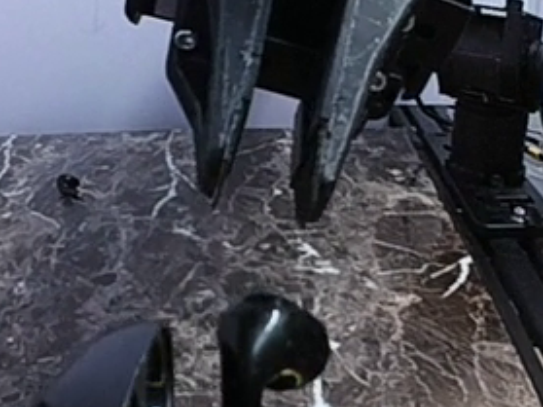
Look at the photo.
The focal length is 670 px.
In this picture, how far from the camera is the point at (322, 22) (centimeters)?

I'd estimate 18.9 centimeters.

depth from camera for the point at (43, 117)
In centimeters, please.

Somewhere near 74.9 centimeters.

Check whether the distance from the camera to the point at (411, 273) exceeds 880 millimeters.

No

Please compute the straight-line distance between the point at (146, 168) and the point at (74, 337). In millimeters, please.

Around 248 millimeters.

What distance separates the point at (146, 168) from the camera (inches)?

Roughly 22.9 inches.

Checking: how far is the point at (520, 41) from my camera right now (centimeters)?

About 44.9 centimeters from the camera.

